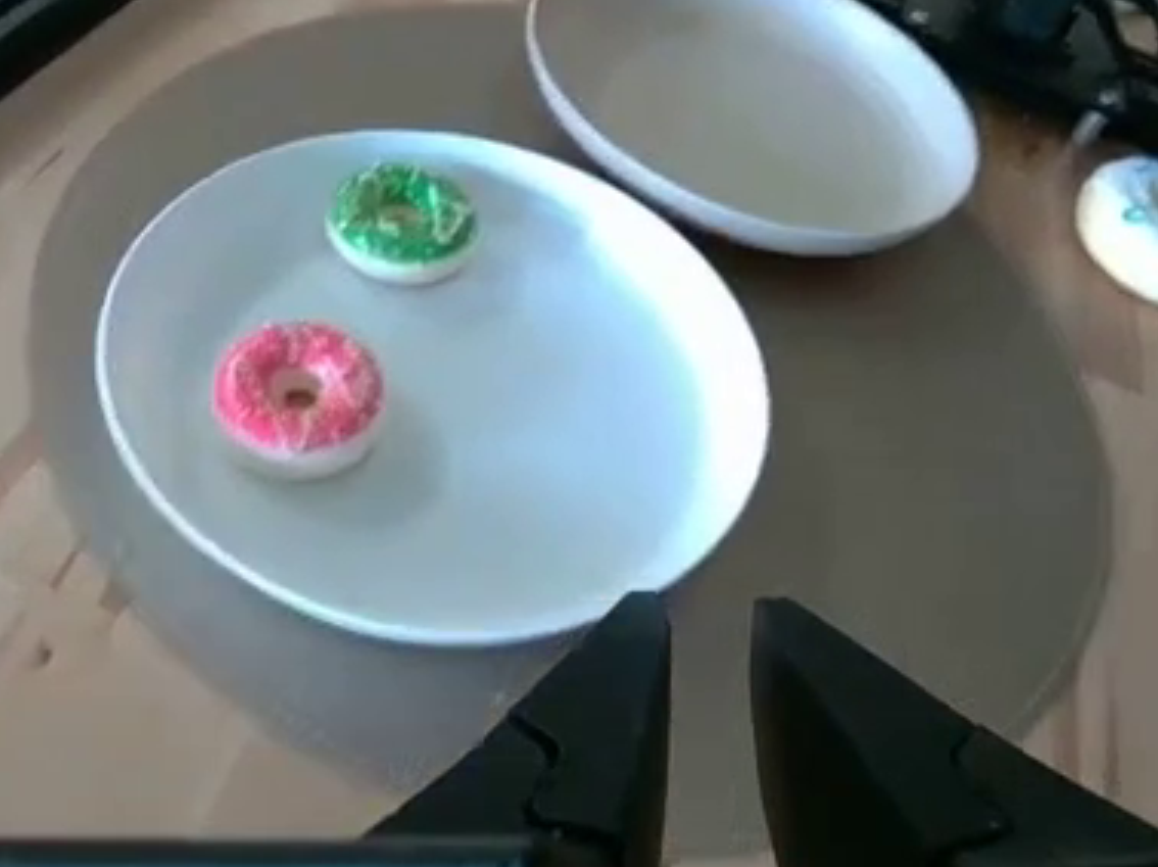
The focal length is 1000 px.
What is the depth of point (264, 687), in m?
0.255
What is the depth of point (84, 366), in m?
0.297
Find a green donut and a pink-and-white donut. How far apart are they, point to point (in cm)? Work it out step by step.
Green donut: at (402, 209), depth ≈ 33.9 cm
Pink-and-white donut: at (301, 387), depth ≈ 29.6 cm
Gap in the image plane ≈ 6.8 cm
Depth gap = 33.9 − 29.6 = 4.3 cm
Distance = √(gap in the image plane² + depth gap²) = √(6.8² + 4.3²) = 8.0 cm
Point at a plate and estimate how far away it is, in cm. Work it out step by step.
Position in the image: (552, 482)
Edges: (99, 389), (764, 389)
Span in the image = 764 − 99 = 665 px
Real span ≈ 19.9 cm
Distance from the camera = focal length × real span ÷ span in the image = 1000 × 19.9 ÷ 665 = 29.9 cm
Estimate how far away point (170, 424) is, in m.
0.280
